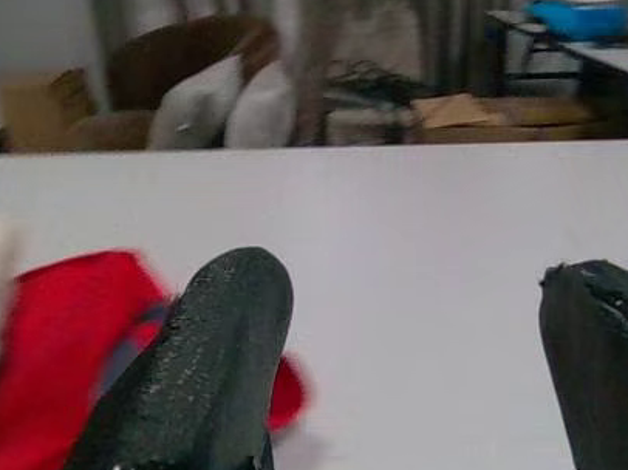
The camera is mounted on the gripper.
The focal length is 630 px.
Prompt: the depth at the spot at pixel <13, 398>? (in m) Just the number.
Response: 0.300

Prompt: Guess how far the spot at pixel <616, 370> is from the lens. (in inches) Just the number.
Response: 2.9

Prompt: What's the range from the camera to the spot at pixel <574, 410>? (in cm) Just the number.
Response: 8.6

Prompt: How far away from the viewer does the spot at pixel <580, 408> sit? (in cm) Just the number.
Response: 8.3

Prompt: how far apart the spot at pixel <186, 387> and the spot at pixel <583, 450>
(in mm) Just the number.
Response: 54

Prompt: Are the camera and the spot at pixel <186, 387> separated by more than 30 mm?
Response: Yes.

